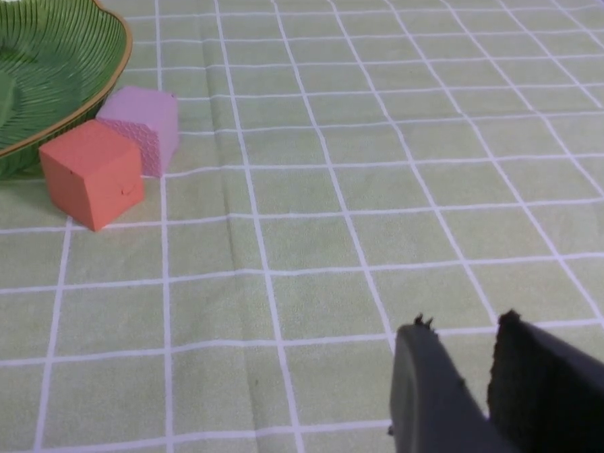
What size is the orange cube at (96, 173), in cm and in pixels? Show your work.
True span ≈ 5.7 cm
Opposite edges: (50, 198), (140, 151)
Span in pixels = √((140 - 50)² + (198 - 151)²) = 102 px
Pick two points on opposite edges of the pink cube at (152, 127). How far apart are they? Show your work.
True span ≈ 4.9 cm
Opposite edges: (119, 89), (174, 152)
Span in pixels = √((174 - 119)² + (152 - 89)²) = 84 px
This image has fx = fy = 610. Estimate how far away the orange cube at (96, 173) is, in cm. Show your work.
Depth = focal length · true span / span in pixels = 610 · 5.7 / 102 = 34.1 cm
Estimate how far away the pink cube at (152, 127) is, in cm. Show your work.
Depth = focal length · true span / span in pixels = 610 · 4.9 / 84 = 35.6 cm
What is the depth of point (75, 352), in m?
0.27
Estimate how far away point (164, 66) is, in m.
0.47
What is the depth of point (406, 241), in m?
0.33
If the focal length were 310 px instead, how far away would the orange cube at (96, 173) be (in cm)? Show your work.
Depth = focal length · true span / span in pixels = 310 · 5.7 / 102 = 17.3 cm
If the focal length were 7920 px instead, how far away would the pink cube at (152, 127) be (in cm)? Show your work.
Depth = focal length · true span / span in pixels = 7920 · 4.9 / 84 = 462.0 cm
